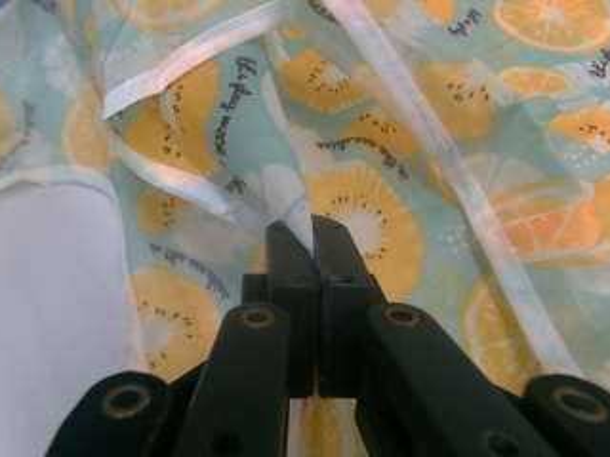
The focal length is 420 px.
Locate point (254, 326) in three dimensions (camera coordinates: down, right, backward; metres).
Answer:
(0.017, -0.009, -0.069)

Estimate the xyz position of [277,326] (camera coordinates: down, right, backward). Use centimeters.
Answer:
(1.7, -0.5, -7.0)

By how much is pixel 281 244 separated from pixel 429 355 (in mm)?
44

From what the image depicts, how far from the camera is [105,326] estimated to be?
14.6 centimetres

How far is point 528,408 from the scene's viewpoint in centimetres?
6.1

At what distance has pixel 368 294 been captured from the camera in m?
0.080

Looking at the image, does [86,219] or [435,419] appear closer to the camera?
[435,419]

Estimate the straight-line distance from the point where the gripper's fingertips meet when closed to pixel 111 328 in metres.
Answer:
0.082

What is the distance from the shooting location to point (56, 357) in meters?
0.144

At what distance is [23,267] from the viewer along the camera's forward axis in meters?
0.159

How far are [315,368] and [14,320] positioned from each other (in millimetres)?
132

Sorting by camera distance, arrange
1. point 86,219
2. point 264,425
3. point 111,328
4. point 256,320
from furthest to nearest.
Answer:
point 86,219 > point 111,328 > point 256,320 > point 264,425

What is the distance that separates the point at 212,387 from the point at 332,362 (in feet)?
0.101

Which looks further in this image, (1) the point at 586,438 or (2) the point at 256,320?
(2) the point at 256,320

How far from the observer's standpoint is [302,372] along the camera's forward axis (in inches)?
3.21

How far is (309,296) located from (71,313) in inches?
4.55

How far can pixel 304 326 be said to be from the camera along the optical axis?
0.082 metres

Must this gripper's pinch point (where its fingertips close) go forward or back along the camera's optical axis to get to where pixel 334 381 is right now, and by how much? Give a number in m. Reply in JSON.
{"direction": "back", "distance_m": 0.032}

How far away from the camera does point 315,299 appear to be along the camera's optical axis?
82mm

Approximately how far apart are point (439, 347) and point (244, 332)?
0.100ft

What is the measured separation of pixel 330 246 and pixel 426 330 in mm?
31

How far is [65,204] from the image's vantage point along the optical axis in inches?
6.70

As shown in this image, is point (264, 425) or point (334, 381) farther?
point (334, 381)

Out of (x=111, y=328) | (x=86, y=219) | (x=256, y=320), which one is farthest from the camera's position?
(x=86, y=219)

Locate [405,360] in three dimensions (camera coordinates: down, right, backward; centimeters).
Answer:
(2.0, 1.5, -6.3)

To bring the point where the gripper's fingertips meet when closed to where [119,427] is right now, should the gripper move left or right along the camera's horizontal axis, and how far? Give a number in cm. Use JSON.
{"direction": "left", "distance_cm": 2.2}

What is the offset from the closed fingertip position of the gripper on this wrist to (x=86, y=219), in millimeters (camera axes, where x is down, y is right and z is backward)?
(-10, -91, -55)
